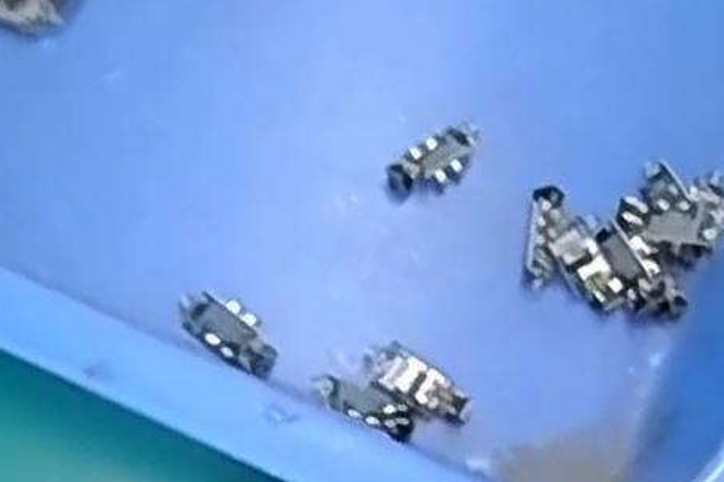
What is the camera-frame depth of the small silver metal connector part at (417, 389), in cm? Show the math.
Edge pixels: (368, 355), (467, 416)
True size parallel to the image plane ≈ 2.7 cm
Size in the image = sqrt((467 - 368)^2 + (416 - 355)^2) = 116 px
Focal length ≈ 1230 px
Depth = focal length * true size / size in the image = 1230 * 2.7 / 116 = 28.6 cm
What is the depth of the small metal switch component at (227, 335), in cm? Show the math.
Edge pixels: (180, 301), (276, 360)
True size parallel to the image plane ≈ 2.7 cm
Size in the image = sqrt((276 - 180)^2 + (360 - 301)^2) = 113 px
Depth = focal length * true size / size in the image = 1230 * 2.7 / 113 = 29.4 cm
